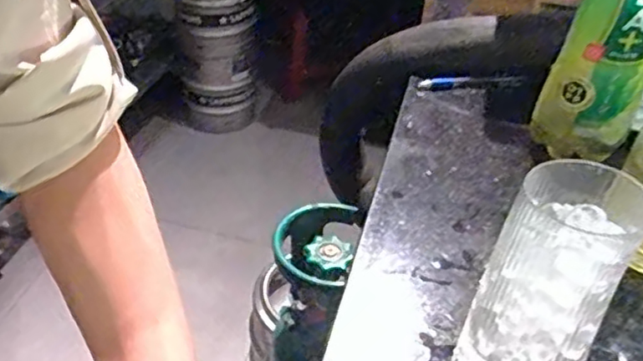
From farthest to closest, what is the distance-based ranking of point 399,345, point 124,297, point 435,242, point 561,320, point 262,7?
point 262,7, point 435,242, point 399,345, point 561,320, point 124,297

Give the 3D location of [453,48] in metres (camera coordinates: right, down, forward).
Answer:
(0.147, -0.151, 0.735)

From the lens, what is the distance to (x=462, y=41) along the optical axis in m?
0.722

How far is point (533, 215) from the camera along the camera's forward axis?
0.358 m

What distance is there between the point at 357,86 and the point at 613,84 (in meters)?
0.348

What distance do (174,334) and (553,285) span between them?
215mm

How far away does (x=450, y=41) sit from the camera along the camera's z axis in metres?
0.721

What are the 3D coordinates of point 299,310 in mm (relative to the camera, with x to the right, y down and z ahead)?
(-27, 156, 739)

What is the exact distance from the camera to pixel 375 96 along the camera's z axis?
83.1cm

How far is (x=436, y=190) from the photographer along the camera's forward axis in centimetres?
58.9

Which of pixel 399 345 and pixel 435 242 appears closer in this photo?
pixel 399 345

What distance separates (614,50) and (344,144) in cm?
43.0

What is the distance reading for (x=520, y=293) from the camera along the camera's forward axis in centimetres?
38.6

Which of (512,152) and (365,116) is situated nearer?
(512,152)

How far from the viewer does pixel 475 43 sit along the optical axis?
28.86 inches

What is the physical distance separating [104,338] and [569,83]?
17.84 inches

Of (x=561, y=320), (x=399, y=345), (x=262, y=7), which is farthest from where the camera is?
(x=262, y=7)

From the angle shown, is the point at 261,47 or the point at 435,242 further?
the point at 261,47

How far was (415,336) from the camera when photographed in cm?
46.3

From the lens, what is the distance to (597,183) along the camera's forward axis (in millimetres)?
377

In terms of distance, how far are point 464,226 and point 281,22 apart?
48.24 inches

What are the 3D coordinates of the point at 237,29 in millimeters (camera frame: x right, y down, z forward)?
(-234, -421, 1697)

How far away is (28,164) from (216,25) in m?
1.449
